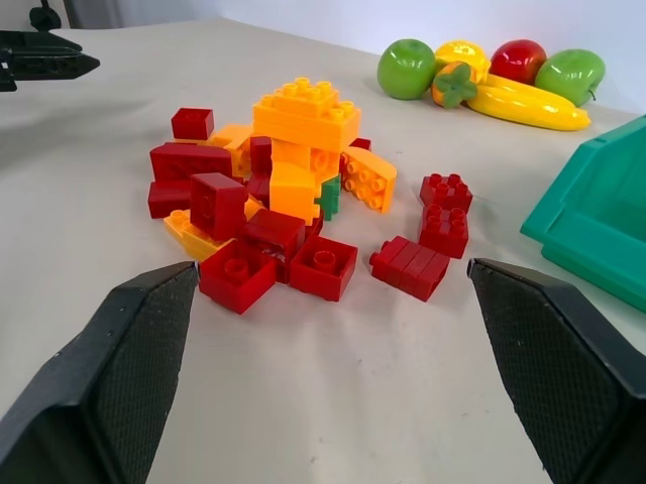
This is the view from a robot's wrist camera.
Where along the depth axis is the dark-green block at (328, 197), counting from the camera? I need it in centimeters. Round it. 26
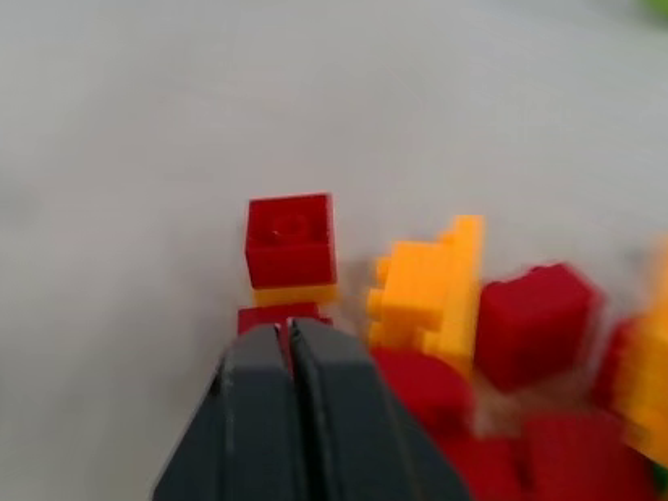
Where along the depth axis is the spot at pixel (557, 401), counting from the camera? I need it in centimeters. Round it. 19
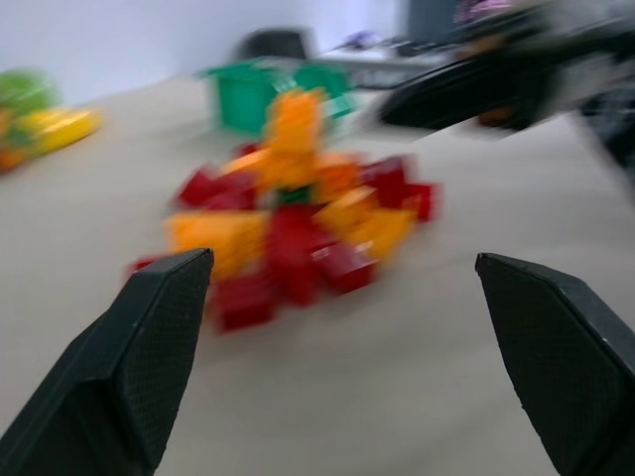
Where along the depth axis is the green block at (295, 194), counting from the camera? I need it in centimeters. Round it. 27
